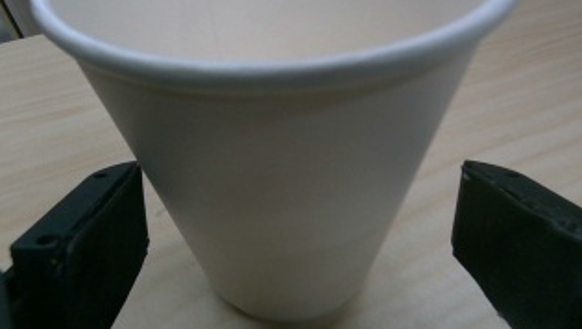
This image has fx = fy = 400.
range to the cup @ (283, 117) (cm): 5.6
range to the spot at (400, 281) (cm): 14.2
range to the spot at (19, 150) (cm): 19.2
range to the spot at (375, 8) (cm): 11.0
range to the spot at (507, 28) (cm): 25.8
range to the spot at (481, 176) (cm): 8.9
